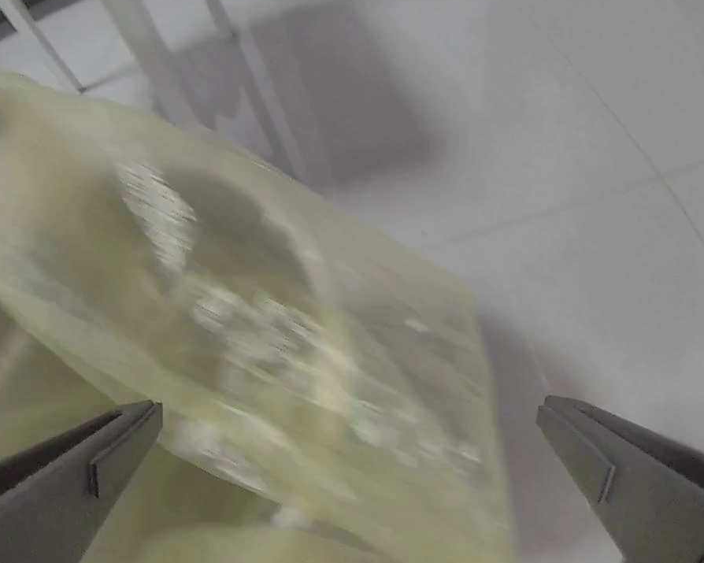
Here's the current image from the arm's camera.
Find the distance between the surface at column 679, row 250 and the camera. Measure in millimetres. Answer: approx. 379 millimetres
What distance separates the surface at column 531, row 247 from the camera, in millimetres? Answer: approx. 410 millimetres
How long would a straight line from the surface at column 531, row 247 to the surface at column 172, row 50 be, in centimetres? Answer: approx. 71.5 centimetres
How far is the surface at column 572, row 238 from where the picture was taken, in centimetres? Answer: approx. 40.6 centimetres
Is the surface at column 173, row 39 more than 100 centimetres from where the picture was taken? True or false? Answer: false
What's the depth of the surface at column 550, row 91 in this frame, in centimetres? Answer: approx. 48.8 centimetres
